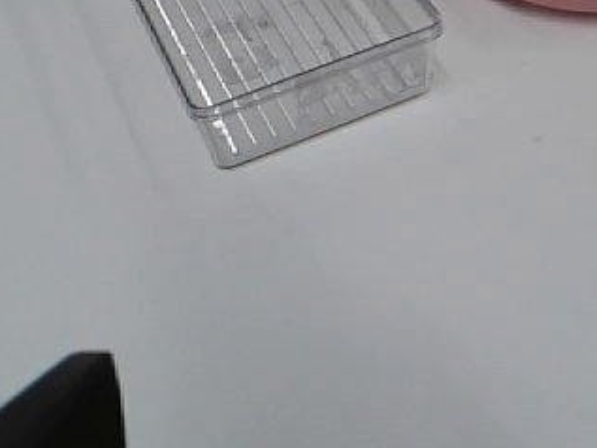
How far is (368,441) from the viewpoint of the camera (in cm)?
37.7

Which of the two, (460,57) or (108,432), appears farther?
(460,57)

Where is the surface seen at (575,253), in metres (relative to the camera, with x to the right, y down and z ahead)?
(0.127, 0.014, 0.419)

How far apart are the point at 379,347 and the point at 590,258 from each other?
0.106 m

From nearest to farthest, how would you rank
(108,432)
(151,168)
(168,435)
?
(108,432), (168,435), (151,168)

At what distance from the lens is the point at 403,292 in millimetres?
416

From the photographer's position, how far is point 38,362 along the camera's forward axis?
0.417 metres

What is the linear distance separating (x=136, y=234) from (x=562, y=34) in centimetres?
25.5

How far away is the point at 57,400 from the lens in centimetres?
10.5

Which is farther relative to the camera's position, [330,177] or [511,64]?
[511,64]

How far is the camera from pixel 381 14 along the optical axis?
52.2 cm

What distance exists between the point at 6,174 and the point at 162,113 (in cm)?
8.3

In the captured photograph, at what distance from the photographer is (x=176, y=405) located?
0.397 meters

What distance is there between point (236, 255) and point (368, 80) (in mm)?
112

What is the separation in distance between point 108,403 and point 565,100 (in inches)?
15.85

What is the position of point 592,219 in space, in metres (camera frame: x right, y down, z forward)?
(0.138, -0.002, 0.428)

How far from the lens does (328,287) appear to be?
42.3 centimetres

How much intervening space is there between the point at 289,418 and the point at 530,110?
0.206 metres

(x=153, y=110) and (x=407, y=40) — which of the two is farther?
(x=153, y=110)

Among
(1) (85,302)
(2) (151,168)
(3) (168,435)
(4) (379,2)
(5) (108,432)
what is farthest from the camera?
(4) (379,2)

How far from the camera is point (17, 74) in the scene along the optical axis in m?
0.528

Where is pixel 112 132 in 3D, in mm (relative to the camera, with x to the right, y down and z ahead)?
(-97, -48, 494)

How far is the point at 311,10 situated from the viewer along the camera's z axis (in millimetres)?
536
